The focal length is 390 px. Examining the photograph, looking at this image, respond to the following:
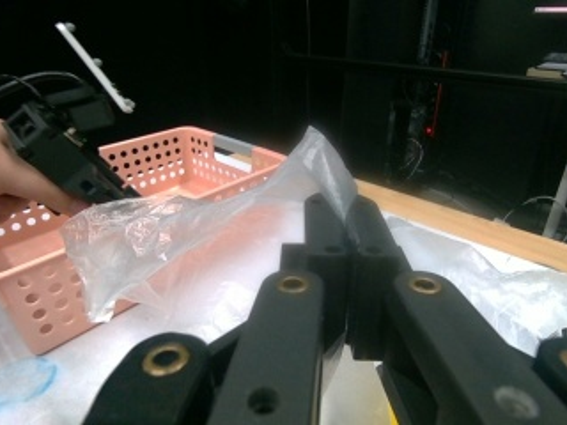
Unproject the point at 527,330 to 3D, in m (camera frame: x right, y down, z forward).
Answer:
(0.191, 0.092, 0.289)

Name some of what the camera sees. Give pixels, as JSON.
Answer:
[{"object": "clear plastic bag", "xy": [170, 234]}]

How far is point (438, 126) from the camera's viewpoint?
6.265 feet

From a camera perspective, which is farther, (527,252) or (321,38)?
(321,38)

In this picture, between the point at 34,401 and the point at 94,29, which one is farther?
the point at 94,29

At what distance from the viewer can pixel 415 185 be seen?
6.393 ft

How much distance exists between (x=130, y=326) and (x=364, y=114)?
1377 millimetres

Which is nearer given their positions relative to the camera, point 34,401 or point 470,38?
point 34,401

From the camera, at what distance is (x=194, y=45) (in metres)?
1.351

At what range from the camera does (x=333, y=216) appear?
0.106 metres

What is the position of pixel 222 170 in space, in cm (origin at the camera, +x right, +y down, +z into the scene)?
(-8.0, -5.5, 51.6)

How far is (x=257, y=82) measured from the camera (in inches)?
59.18

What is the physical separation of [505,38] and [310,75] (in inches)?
36.45

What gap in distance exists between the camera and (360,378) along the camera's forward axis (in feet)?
0.868

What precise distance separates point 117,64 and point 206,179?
0.835 metres

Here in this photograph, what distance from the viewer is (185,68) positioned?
4.447ft

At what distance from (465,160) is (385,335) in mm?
1956

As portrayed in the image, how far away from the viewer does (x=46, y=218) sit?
45.5cm
